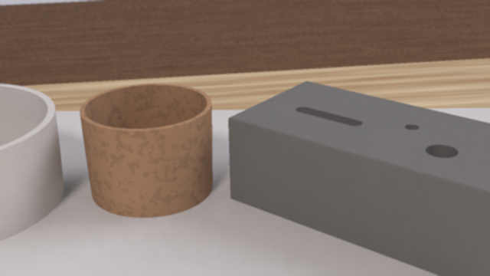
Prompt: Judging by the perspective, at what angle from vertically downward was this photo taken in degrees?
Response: 66

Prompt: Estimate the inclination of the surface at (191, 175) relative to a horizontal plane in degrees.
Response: 88

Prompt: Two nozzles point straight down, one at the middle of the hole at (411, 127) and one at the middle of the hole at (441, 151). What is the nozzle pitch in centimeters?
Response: 2.1

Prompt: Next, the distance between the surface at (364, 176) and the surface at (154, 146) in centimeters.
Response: 7.2

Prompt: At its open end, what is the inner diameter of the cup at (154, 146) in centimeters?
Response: 4.5

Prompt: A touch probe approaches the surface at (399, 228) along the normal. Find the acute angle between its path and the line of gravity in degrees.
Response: 90

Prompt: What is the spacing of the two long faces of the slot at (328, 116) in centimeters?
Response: 0.6

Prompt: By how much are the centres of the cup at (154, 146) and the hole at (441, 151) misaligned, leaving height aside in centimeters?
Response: 10.8

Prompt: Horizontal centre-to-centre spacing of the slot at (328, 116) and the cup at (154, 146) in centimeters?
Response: 6.7

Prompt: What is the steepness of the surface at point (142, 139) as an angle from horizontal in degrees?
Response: 89

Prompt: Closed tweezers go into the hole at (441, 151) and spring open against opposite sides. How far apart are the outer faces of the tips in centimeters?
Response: 1.0

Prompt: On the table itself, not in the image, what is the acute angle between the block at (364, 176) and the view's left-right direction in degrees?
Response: 39

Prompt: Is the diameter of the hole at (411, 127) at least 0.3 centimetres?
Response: Yep

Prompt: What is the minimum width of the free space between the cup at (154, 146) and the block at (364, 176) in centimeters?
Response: 0.8

